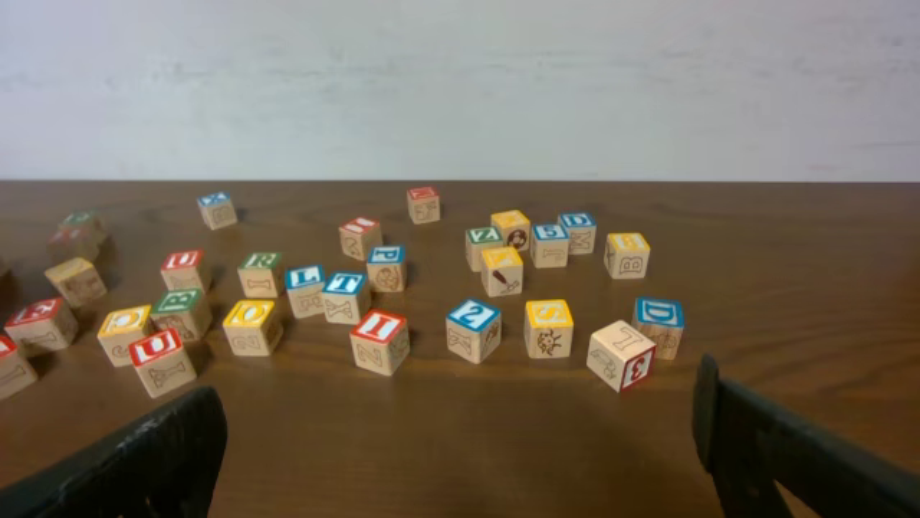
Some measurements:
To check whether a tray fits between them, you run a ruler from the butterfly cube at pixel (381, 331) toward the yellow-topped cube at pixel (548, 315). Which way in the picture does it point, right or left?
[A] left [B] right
[B] right
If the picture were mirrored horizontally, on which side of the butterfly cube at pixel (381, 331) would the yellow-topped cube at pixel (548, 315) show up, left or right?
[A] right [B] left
[B] left
